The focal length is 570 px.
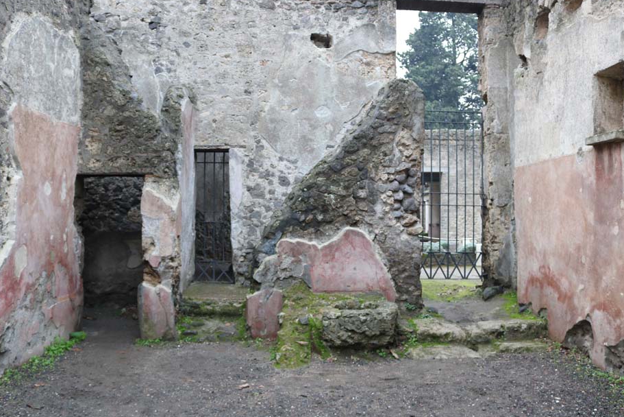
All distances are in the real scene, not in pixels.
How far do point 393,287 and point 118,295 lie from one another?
12.3ft

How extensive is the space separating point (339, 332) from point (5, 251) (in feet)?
9.24

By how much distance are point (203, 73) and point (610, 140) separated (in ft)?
17.0

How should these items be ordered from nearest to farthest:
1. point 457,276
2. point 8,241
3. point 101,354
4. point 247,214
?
point 8,241
point 101,354
point 247,214
point 457,276

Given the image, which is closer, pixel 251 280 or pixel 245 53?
pixel 251 280

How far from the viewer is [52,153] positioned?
5.38 meters

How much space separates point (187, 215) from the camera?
675cm

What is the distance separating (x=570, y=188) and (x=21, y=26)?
16.7 feet

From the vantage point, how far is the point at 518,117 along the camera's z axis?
21.9 ft

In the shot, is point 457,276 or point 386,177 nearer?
point 386,177

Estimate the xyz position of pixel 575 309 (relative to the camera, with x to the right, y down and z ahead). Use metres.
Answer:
(2.41, 0.92, 5.19)

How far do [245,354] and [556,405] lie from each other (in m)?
2.72

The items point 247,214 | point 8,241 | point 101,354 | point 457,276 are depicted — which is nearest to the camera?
point 8,241

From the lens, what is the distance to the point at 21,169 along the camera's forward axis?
4.74 metres

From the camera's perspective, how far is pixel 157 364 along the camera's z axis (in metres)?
5.08

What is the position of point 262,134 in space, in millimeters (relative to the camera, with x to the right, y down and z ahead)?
(-671, -1012, 7698)

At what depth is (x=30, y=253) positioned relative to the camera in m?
4.91

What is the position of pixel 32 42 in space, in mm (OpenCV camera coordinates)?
(-2456, -1460, 4966)

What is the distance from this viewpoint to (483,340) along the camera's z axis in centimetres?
551

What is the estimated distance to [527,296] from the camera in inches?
250

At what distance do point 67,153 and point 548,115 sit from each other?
4929 millimetres

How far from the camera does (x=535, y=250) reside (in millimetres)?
6110

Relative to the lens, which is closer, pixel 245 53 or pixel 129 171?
pixel 129 171
